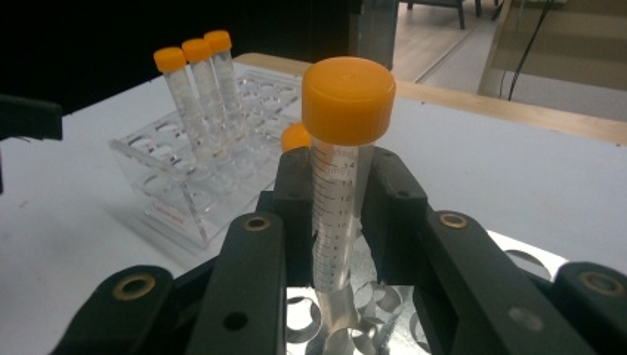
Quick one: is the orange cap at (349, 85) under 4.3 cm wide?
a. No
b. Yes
b.
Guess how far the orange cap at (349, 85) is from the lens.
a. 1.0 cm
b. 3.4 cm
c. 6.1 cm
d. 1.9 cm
c.
